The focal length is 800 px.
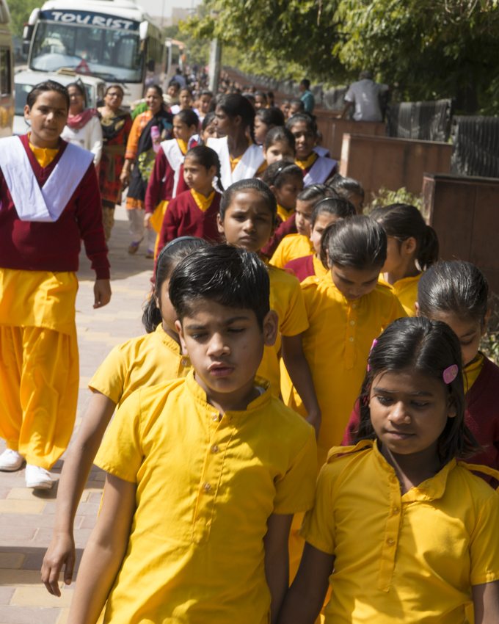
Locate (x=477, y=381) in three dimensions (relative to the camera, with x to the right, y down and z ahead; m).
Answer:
(0.68, 0.21, 2.38)

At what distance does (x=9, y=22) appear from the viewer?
1259 centimetres

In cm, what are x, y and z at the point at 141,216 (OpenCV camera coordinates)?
(-146, -129, 1089)

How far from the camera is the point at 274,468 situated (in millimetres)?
1903

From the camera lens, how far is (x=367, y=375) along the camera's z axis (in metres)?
2.10

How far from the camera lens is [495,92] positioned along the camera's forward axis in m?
13.5

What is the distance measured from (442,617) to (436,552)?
0.15 m

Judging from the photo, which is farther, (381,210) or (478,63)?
(478,63)

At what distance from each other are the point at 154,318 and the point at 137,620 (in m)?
1.11

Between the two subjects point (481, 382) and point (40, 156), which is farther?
point (40, 156)

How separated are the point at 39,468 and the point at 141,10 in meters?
16.8

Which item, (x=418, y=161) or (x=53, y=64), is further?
(x=53, y=64)

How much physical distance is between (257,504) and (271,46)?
730 inches

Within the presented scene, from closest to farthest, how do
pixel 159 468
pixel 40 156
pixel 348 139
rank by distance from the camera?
pixel 159 468
pixel 40 156
pixel 348 139

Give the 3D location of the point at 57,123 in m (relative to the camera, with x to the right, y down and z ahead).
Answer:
(-1.01, -0.99, 4.23)

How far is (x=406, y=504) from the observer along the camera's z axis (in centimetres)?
192

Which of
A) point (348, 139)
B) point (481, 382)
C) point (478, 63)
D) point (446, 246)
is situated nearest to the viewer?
point (481, 382)

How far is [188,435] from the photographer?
192 centimetres

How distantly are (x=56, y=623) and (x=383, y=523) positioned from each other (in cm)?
179

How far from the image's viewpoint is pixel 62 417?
4.44 metres

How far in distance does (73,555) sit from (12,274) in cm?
231

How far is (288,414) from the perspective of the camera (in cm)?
200

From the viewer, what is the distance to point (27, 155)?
4.20 meters
